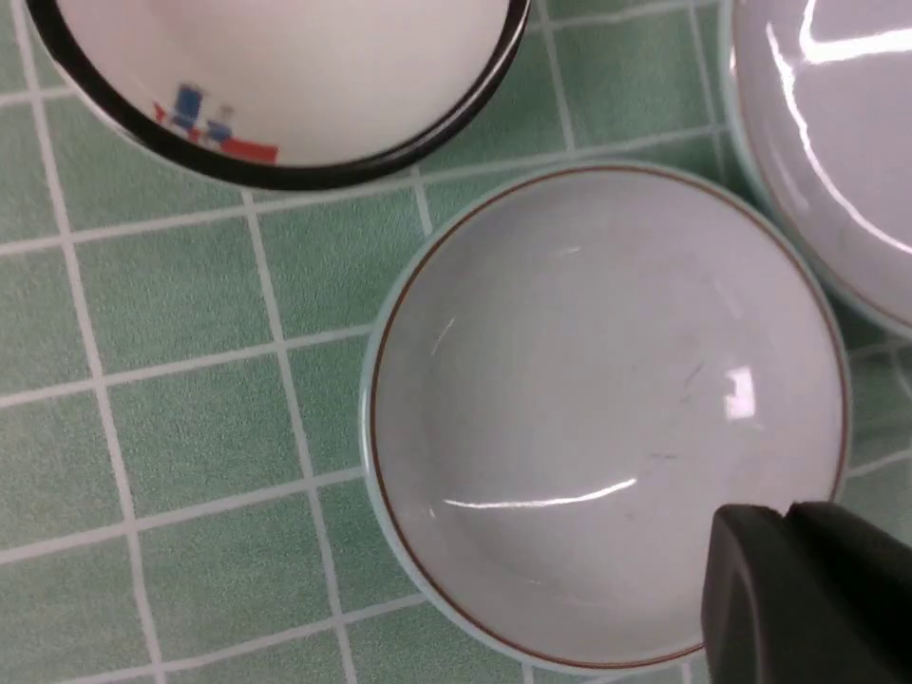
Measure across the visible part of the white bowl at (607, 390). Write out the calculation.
True size ~ 13.5 cm
Edges: (431, 598), (761, 218)
Apparent size = sqrt((761 - 431)**2 + (598 - 218)**2) = 503 px
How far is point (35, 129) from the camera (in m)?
0.22
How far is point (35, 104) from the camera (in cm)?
22.3
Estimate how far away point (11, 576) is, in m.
0.22
